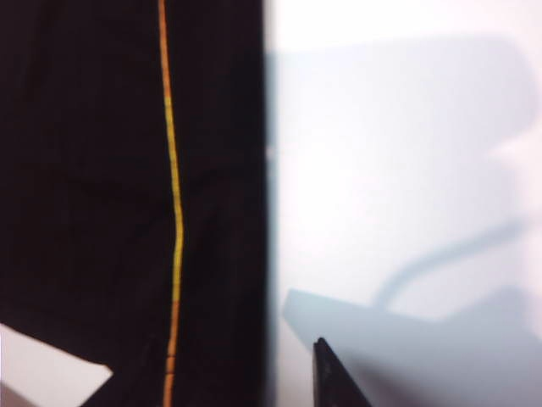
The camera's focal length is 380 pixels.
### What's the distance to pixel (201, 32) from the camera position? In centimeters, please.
13.8 centimeters.

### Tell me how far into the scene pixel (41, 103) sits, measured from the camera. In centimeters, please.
20.1 centimeters.

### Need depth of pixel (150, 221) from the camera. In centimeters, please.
16.5 centimeters.

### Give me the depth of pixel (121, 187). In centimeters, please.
17.1 centimeters.

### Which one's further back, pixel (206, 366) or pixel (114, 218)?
Pixel (114, 218).

